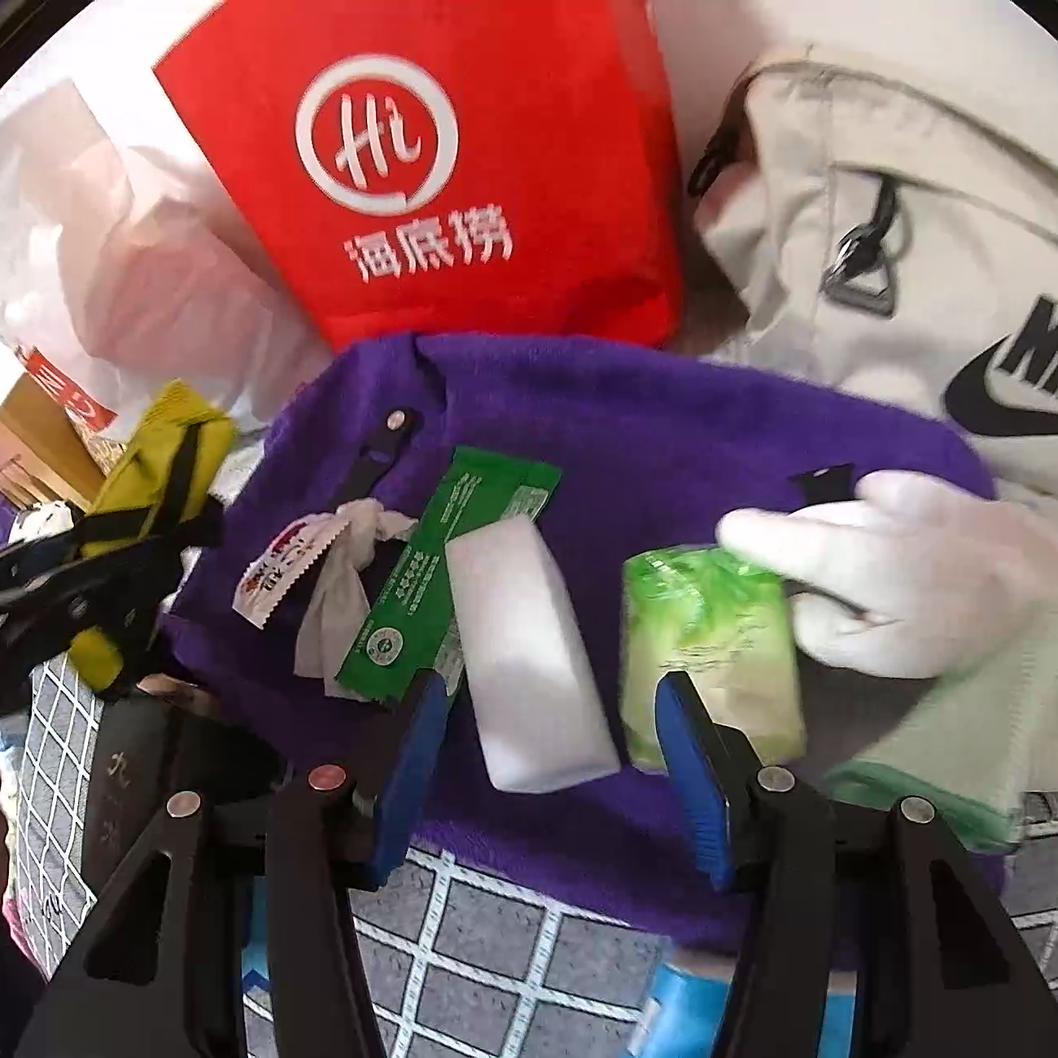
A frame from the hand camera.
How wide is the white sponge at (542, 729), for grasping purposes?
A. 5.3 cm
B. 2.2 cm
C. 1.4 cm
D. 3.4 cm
D
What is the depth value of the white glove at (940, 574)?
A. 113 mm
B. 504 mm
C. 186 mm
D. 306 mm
A
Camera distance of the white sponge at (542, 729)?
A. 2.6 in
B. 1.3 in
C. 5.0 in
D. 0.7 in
C
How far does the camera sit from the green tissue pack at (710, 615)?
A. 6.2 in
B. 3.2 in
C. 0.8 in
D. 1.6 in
A
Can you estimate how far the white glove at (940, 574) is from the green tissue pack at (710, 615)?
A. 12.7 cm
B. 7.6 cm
B
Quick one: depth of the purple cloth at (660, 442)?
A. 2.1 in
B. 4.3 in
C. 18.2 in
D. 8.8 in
D
